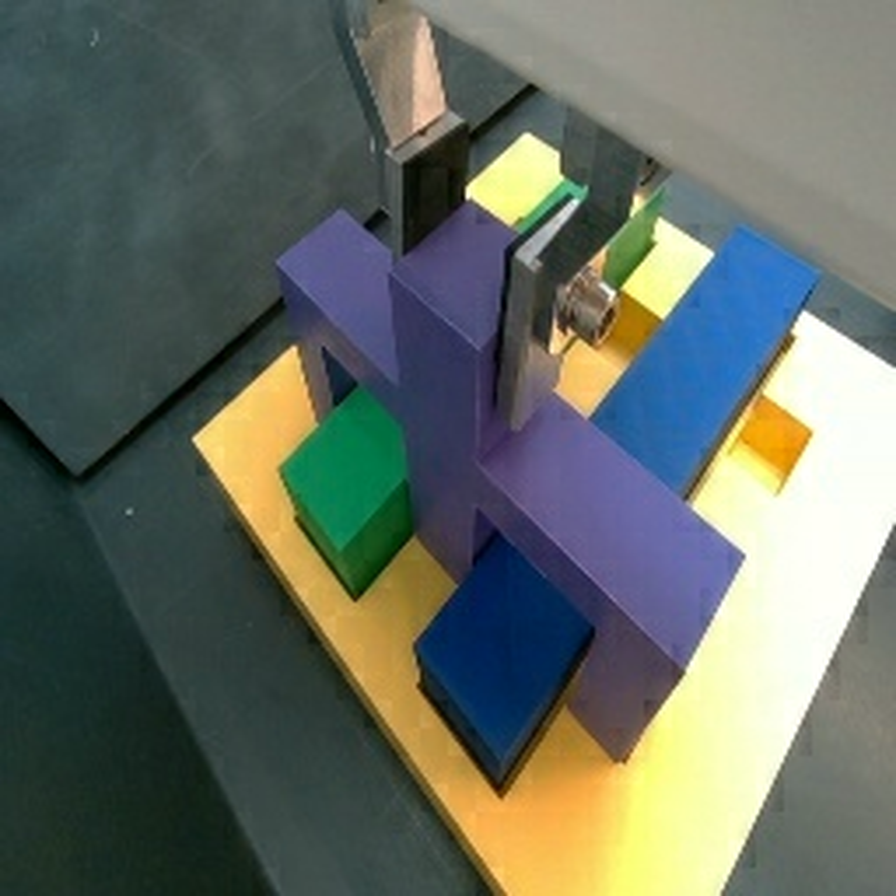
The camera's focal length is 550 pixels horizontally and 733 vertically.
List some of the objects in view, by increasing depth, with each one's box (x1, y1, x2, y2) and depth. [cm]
- blue block: [413, 536, 595, 791], 16.5 cm
- green block: [280, 388, 413, 598], 19.2 cm
- blue block: [592, 228, 819, 494], 20.0 cm
- yellow board: [196, 315, 896, 896], 21.2 cm
- black flat panel: [0, 0, 522, 472], 30.8 cm

